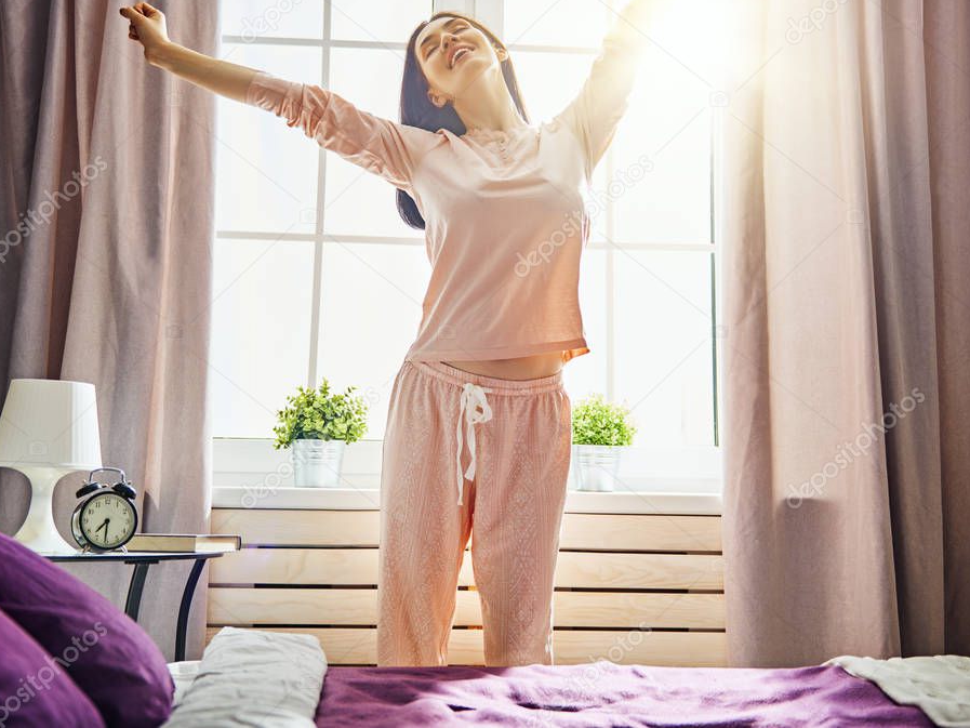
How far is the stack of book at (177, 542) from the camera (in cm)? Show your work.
Edge pixels: (128, 542), (242, 544)
Actual span ≈ 21.5 cm
Span in the image = √((242 − 128)² + (544 − 542)²) = 114 px
Focal length ≈ 1040 px
Depth = focal length × actual span / span in the image = 1040 × 21.5 / 114 = 196.1 cm
